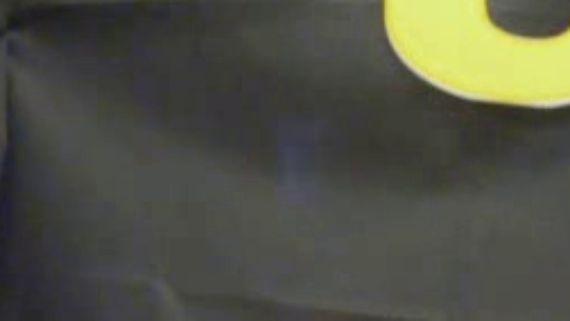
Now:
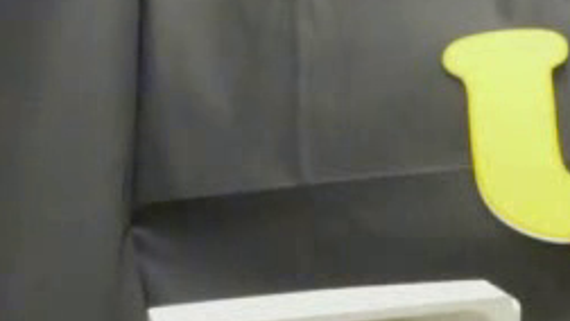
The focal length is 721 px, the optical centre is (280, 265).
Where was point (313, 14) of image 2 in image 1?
out of view
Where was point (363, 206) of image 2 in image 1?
[250, 36]
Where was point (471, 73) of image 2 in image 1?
out of view
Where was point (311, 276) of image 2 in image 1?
[179, 107]
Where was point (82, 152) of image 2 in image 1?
out of view
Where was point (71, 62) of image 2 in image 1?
out of view
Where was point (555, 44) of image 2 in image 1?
out of view
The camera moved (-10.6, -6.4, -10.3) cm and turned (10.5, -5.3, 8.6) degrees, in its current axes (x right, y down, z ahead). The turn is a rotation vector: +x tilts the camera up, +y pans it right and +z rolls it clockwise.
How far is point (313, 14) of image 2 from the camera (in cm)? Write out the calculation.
In image 1: out of view, so can't triangulate
Depth ≈ 104.9 cm
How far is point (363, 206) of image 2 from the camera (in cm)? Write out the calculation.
In image 1: (250, 36)
Lens distortion: too large to triangulate
Depth ≈ 98.0 cm
